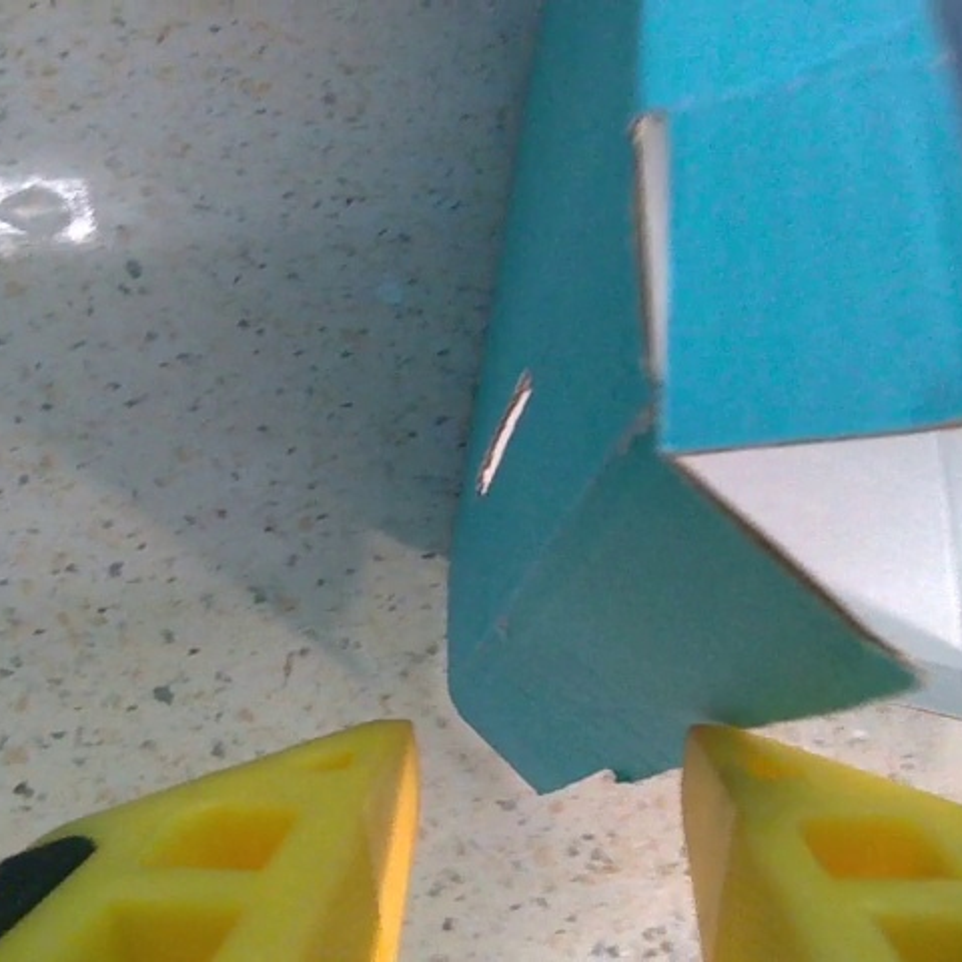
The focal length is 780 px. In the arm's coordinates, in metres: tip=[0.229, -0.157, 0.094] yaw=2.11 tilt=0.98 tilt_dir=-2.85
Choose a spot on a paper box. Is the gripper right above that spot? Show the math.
Paper box: at (780, 261)
Where the gripper would land: (414, 810)
Error right in the image ≈ -0.001 m
Error up in the image ≈ 0.032 m
Image right, in the arm's axes = (cos(yaw), sin(yaw)) = (cos(2.11), sin(2.11)) = (-0.513, 0.858)
Image up, in the arm's axes = (-sin(yaw), cos(yaw)) = (-0.858, -0.513)
Move = error right · image right + error up · image up = -0.001 · (-0.513, 0.858) + 0.032 · (-0.858, -0.513) = (-0.027, -0.017) m
Target = tip + move = (0.229, -0.157) + (-0.027, -0.017) = (0.202, -0.174) m
Distance to move = √((-0.027)² + (-0.017)²) = 0.032 m
Lined up (within 0.02 m)? 0.032 ≥ 0.02, so no
